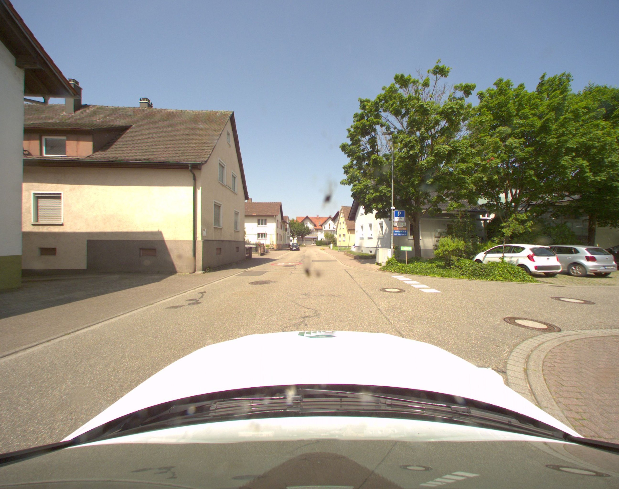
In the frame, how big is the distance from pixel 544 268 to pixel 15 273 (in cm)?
1988

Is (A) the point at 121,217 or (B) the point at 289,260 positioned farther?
(B) the point at 289,260

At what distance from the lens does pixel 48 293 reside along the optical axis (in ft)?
22.4

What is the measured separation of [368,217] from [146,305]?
21.7 m

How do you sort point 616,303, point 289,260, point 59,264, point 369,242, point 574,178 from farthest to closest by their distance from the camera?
point 369,242, point 289,260, point 574,178, point 59,264, point 616,303

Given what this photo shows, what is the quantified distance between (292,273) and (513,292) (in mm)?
8604

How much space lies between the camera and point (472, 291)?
278 inches

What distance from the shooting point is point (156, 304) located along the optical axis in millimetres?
6080

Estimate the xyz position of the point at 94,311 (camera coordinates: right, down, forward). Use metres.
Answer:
(-4.99, 1.54, 5.28)

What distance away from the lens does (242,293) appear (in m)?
7.17

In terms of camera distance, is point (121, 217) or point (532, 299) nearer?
point (532, 299)

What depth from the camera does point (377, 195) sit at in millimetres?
13279

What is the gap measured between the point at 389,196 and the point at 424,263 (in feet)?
14.6

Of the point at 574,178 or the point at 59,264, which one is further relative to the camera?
the point at 574,178

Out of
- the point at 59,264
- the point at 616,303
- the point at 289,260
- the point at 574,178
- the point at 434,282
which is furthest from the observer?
the point at 289,260

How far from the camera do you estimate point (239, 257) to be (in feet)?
58.9

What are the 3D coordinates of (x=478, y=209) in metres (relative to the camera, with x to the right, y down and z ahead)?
(14.67, -2.91, 20.67)

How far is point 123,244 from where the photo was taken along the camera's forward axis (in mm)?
11405

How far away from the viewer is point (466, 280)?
9515 millimetres

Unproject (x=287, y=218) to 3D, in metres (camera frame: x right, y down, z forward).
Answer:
(-7.53, -7.02, 66.29)

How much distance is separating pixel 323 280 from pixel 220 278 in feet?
15.8

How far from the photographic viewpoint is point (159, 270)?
11487 mm

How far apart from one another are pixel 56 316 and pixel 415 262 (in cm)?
1445
